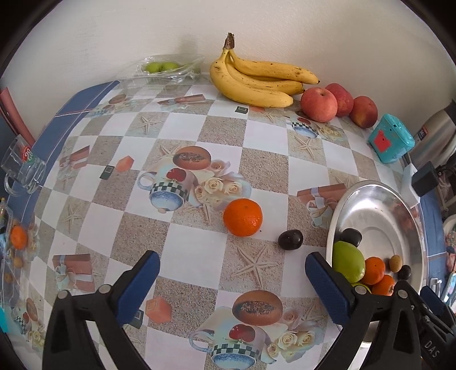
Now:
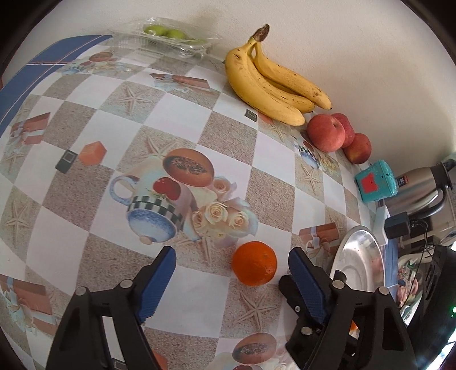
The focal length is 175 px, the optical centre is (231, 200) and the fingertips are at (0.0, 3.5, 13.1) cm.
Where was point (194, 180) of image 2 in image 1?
[195, 166]
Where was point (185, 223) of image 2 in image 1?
[189, 196]
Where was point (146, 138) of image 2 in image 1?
[160, 146]
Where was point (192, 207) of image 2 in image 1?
[194, 184]
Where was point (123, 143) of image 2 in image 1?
[144, 153]
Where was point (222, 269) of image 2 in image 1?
[220, 226]
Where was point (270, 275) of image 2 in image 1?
[255, 224]
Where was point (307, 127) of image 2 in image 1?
[301, 105]
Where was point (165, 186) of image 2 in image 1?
[174, 173]
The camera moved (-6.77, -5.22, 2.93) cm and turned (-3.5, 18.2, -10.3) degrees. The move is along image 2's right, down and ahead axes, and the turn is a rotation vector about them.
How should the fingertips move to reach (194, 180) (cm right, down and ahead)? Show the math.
Same point in image 1: (195, 166)
Lens distortion: small
With the camera's turn undone = (195, 166) rotated by (3.5, -18.2, 10.3) degrees = (139, 138)
Shift in x = 139 - 194 = -55 px
Pixels from centre = 139 - 231 = -92 px
Depth = (focal length × move right - pixels from centre × move ahead) / shift = (175 × (-6.77) - (-92) × 2.93) / (-55) = (-1184.75 - (-269.56)) / (-55) = -915.19 / (-55) = 16.6 cm
Right of the camera = (x - centre x) × depth / focal length = (194 - 231) × 16.6 / 175 = -3.5 cm
Down from the camera = (y - centre y) × depth / focal length = (180 - 200) × 16.6 / 175 = -1.9 cm
From the fingertips = (right, down, depth) - fingertips = (-3.5, -1.9, 16.6) - (0.0, 3.5, 13.1) = (-3.5, -5.4, 3.5) cm
Between the fingers? no
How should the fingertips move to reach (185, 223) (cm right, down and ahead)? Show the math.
Same point in image 1: (189, 196)
Lens distortion: small
With the camera's turn undone = (189, 196) rotated by (3.5, -18.2, 10.3) degrees = (126, 170)
Shift in x = 126 - 185 = -59 px
Pixels from centre = 126 - 231 = -105 px
Depth = (focal length × move right - pixels from centre × move ahead) / shift = (175 × (-6.77) - (-105) × 2.93) / (-59) = (-1184.75 - (-307.65)) / (-59) = -877.1 / (-59) = 14.9 cm
Right of the camera = (x - centre x) × depth / focal length = (185 - 231) × 14.9 / 175 = -3.9 cm
Down from the camera = (y - centre y) × depth / focal length = (223 - 200) × 14.9 / 175 = 2.0 cm
From the fingertips = (right, down, depth) - fingertips = (-3.9, 2.0, 14.9) - (0.0, 3.5, 13.1) = (-3.9, -1.5, 1.8) cm
Between the fingers? no
